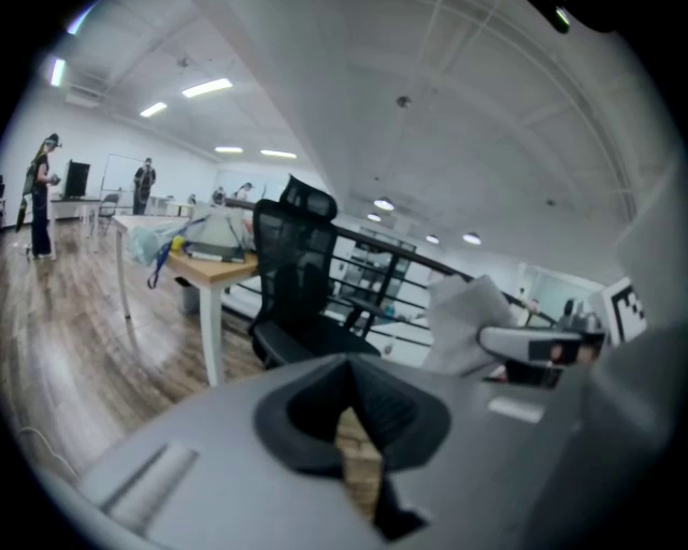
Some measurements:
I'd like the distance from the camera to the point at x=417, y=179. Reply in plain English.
From where the picture was taken, the point at x=417, y=179 is about 364.4 cm away.

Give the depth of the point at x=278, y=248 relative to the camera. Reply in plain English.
The point at x=278, y=248 has a depth from the camera of 64.4 cm.

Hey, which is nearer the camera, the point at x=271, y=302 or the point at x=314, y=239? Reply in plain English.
Of the point at x=271, y=302 and the point at x=314, y=239, the lower depth value goes to the point at x=271, y=302.

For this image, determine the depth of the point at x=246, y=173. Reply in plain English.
In camera coordinates, the point at x=246, y=173 has a depth of 477.0 cm.

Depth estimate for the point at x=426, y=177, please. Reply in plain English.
In camera coordinates, the point at x=426, y=177 has a depth of 341.7 cm.

